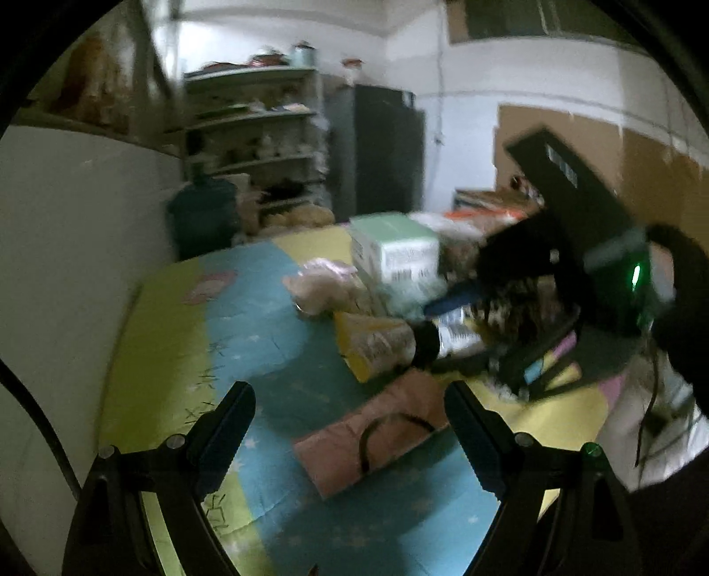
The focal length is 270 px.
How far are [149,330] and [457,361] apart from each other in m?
0.308

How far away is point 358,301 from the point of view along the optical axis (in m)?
0.245

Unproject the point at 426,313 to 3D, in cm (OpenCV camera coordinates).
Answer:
(5.6, 0.4, 20.2)

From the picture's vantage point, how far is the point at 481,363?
0.506 ft

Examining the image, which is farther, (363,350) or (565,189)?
(363,350)

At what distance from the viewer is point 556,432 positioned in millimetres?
135

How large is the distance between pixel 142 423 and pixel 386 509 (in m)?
0.182

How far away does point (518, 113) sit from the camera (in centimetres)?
116.5

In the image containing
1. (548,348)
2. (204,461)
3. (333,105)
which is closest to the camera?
(204,461)

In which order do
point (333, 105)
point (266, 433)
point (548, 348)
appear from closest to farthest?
point (548, 348) < point (266, 433) < point (333, 105)

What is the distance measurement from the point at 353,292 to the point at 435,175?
2260mm

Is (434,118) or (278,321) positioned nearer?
(278,321)

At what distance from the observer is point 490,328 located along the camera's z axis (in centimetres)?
20.5

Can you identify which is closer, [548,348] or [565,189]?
[565,189]

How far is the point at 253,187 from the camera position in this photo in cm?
181.6

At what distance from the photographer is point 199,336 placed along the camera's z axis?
9.29 inches

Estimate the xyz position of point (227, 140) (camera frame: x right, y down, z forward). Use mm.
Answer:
(-944, -1281, 1610)

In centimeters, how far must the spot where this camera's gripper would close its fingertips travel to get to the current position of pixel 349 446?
3.6

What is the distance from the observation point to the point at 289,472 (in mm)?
132

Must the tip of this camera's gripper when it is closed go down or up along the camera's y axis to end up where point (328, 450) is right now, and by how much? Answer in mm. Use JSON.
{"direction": "down", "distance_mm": 38}

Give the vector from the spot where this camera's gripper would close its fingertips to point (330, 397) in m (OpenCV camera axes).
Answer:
(-0.015, 0.026, 0.048)

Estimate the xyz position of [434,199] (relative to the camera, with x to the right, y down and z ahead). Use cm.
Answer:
(72.8, -96.9, 217.9)

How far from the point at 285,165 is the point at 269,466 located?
89.01 inches

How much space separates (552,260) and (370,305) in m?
0.149

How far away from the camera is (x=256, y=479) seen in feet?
0.416

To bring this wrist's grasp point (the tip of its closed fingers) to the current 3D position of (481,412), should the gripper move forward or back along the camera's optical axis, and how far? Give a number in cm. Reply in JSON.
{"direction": "back", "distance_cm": 4.6}
